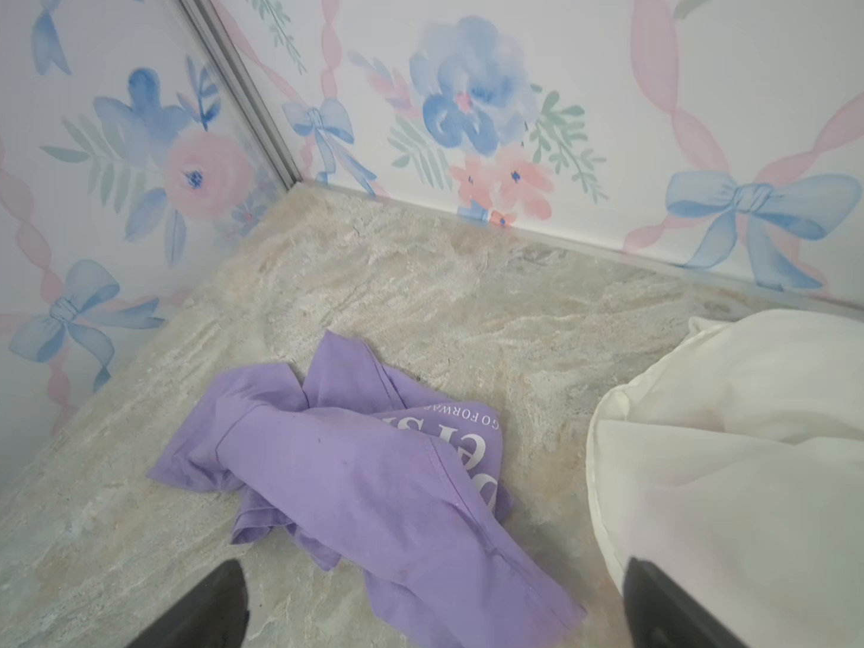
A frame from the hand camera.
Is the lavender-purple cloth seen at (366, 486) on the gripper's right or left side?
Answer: left
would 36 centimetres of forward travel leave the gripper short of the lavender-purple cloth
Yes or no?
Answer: no
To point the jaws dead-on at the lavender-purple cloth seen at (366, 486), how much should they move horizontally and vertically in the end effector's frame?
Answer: 5.1 centimetres to the left and 12.8 centimetres down
